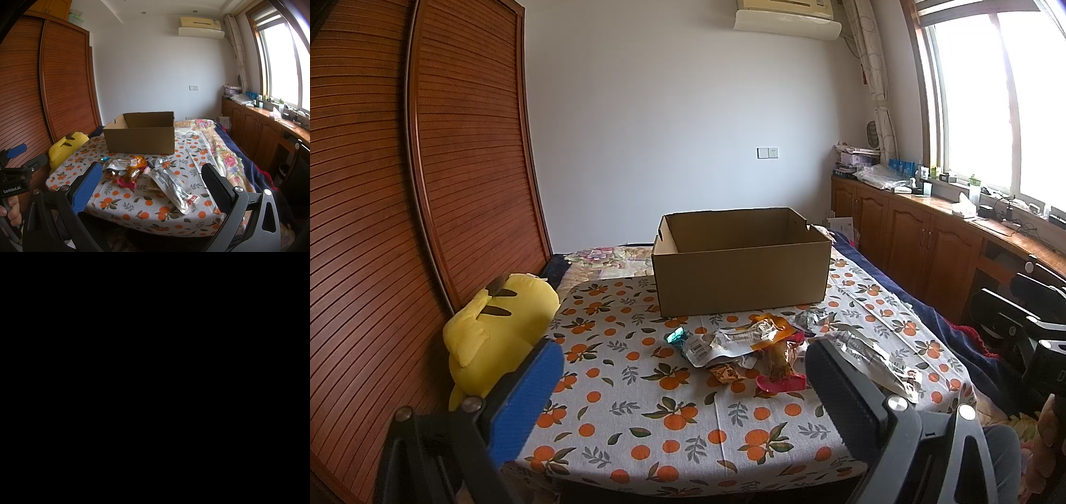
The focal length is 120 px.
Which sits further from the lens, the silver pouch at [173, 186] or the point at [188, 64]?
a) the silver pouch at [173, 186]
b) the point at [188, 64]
b
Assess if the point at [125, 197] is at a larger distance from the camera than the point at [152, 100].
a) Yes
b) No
b
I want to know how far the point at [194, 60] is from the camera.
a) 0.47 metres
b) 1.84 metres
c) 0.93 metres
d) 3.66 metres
b
